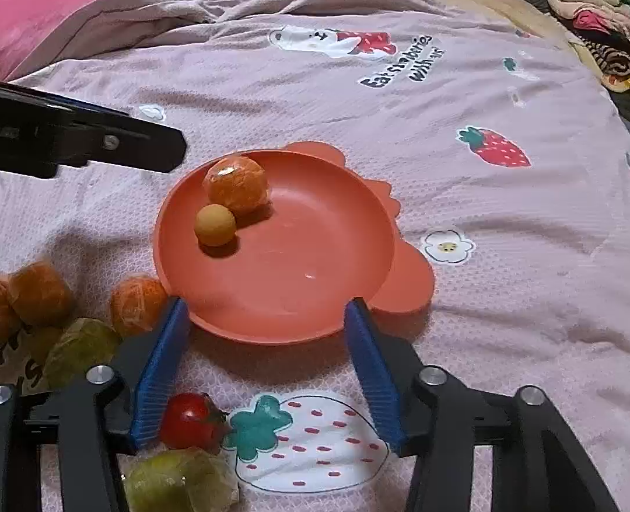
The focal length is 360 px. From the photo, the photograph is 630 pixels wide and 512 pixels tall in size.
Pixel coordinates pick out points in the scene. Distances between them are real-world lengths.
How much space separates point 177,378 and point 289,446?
0.213 ft

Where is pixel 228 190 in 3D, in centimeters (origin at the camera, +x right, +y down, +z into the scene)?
(-5.3, -4.0, 21.2)

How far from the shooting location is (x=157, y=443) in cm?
14.2

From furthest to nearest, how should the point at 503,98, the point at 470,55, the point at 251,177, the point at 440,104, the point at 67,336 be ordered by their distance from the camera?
the point at 470,55
the point at 503,98
the point at 440,104
the point at 251,177
the point at 67,336

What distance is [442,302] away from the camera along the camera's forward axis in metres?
0.191

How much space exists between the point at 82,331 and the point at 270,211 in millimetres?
137

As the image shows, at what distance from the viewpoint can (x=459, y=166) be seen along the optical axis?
267 millimetres

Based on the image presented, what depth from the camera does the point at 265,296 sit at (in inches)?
7.66

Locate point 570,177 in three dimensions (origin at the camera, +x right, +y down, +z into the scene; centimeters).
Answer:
(25.4, -6.7, 28.0)

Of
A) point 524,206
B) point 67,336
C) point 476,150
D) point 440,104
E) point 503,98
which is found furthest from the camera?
point 503,98

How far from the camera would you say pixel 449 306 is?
189 mm

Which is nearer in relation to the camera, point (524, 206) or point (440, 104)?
point (524, 206)

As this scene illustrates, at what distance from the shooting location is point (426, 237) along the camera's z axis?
222mm

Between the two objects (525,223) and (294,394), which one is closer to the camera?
(294,394)

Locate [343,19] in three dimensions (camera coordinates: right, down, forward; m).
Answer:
(0.058, -0.375, 0.484)

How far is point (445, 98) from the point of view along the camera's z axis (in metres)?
0.339

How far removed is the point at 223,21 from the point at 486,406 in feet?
1.800

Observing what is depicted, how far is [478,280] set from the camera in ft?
0.656

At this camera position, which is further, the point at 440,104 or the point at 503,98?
the point at 503,98

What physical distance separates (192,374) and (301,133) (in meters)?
0.200

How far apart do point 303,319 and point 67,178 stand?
8.47 inches

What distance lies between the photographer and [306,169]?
24.3cm

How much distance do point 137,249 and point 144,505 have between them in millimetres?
150
